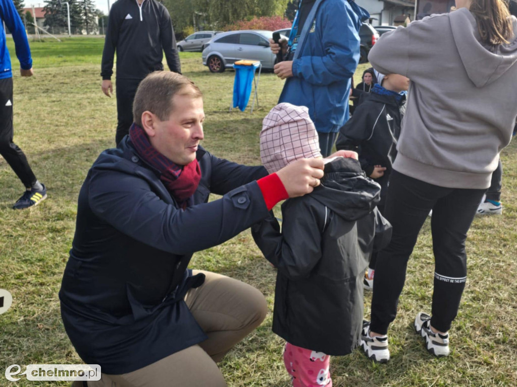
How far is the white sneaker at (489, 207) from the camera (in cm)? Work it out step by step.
Opposite edges: (477, 208), (502, 208)
Real size across the line of sight ≈ 24.1 cm
Size in pixels = 502 - 477 = 25 px
Focal length ≈ 480 px
Distance = focal length * real size / size in pixels = 480 * 24.1 / 25 = 462.7 cm
